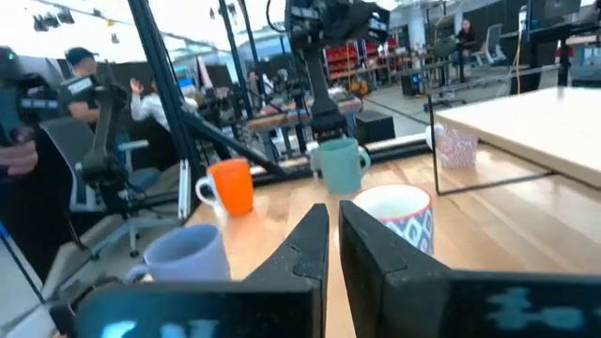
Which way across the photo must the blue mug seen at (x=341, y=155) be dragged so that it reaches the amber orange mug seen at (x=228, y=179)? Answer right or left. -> left
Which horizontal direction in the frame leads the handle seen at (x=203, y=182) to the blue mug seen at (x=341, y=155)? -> right
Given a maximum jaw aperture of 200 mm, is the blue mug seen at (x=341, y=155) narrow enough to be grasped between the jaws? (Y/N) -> Y
